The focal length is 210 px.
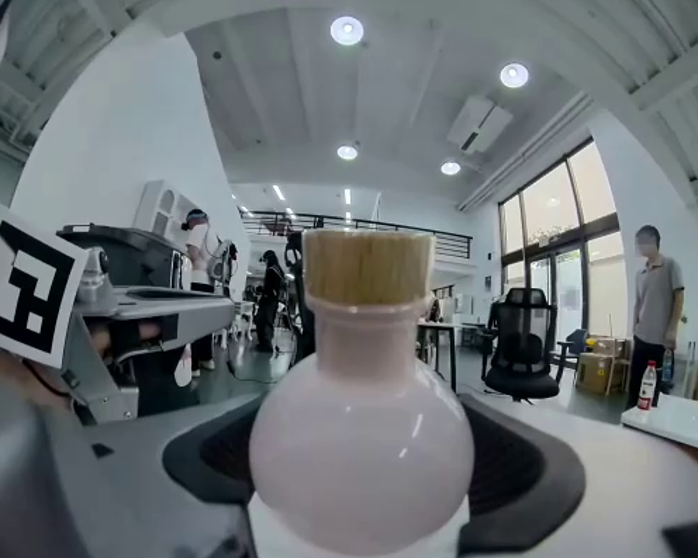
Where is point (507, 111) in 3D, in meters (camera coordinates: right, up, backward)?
(3.263, 3.595, -3.136)

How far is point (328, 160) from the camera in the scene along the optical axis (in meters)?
6.080

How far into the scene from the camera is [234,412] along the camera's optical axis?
70 millimetres

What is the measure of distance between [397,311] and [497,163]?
657.5cm

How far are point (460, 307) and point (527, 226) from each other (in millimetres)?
2934

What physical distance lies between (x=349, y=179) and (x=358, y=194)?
607mm

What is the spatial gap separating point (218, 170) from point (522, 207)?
6762 mm

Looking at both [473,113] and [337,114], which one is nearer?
[473,113]

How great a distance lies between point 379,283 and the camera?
0.207ft

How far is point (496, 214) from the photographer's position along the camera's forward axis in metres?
5.234

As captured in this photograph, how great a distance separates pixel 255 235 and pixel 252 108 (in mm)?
3607

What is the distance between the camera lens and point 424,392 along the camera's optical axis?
0.071 m

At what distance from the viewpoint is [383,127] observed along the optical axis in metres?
4.926

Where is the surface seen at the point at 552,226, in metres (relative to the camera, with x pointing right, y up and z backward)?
(4.440, 1.207, -3.470)

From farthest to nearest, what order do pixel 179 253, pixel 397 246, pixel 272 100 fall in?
1. pixel 272 100
2. pixel 179 253
3. pixel 397 246

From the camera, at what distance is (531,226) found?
4.117 meters

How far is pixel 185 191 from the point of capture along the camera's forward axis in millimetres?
2193

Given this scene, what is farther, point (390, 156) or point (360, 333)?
point (390, 156)

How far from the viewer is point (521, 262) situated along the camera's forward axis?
14.456 feet

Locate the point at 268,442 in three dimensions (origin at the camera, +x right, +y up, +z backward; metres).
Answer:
(-0.031, -0.060, -0.064)

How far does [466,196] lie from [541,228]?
111.30 inches

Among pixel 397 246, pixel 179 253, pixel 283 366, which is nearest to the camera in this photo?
pixel 397 246

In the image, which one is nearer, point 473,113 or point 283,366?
point 283,366
